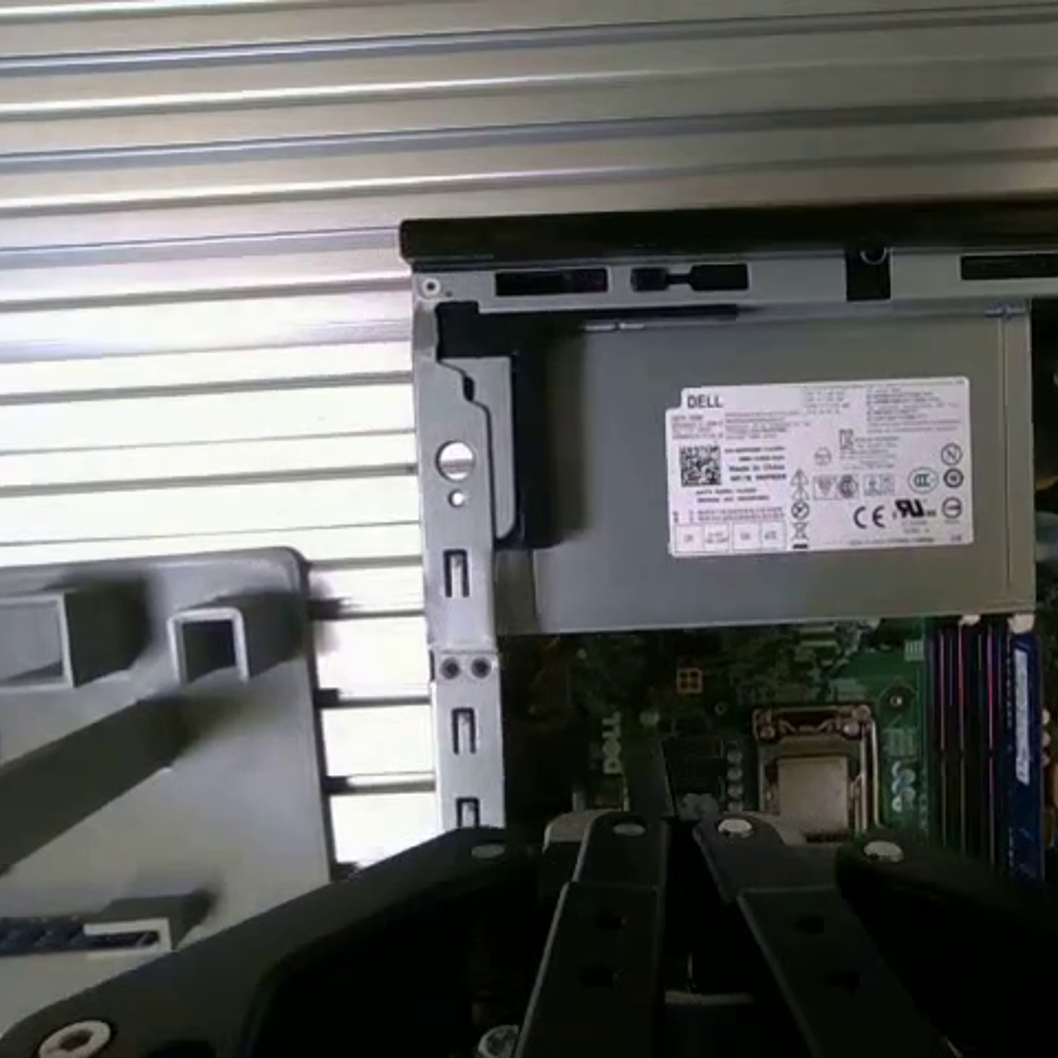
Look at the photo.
Sliding a ruler held flat across the picture from its bottom edge upward, which of the power supply located at column 772, row 497 or the fixture located at column 113, row 730 does the ruler reach first?
(1) the power supply
(2) the fixture
Answer: (2)
Swiping on a touchscreen showing this image from the fixture located at column 113, row 730 straight over to the power supply located at column 772, row 497, would the swipe go left or right?
(1) right
(2) left
Answer: (1)
A person stands across from the camera looking straight at it. To that person, is the power supply located at column 772, row 497 on the right or left side of the fixture located at column 113, row 730?
(1) right
(2) left
Answer: (2)
